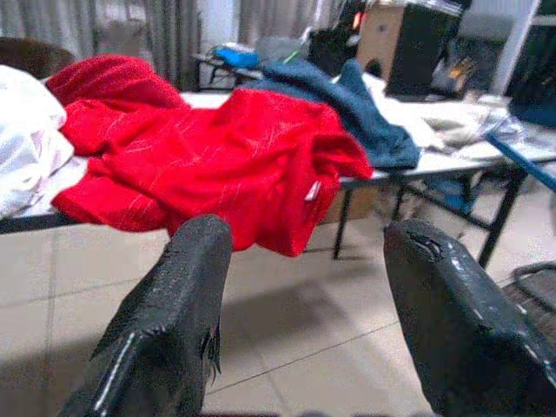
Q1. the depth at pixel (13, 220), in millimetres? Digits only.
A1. 312

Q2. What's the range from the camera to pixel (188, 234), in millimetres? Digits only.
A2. 85

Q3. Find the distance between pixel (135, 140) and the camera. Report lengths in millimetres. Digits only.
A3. 479

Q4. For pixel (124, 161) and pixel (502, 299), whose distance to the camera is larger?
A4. pixel (124, 161)

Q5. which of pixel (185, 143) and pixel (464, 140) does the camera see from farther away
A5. pixel (464, 140)

